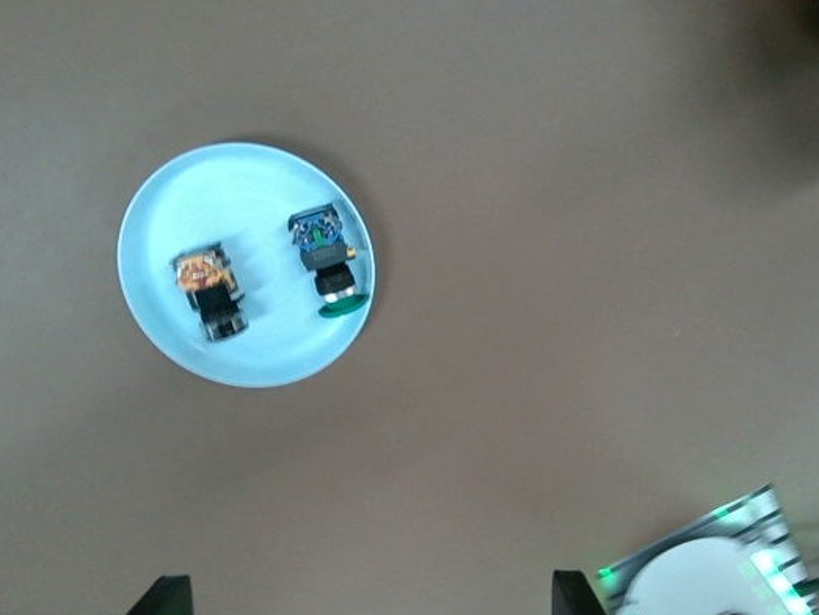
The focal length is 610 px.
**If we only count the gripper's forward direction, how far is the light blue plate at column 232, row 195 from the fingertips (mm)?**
Still 289 millimetres.

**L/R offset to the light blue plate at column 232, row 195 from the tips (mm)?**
About 122 millimetres to the left.

